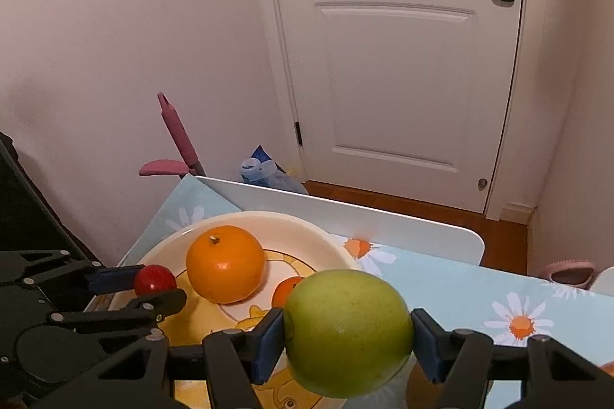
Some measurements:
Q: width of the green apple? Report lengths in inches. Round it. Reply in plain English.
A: I'd put it at 2 inches.
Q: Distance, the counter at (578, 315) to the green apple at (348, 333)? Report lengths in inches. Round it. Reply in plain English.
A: Estimated: 9 inches.
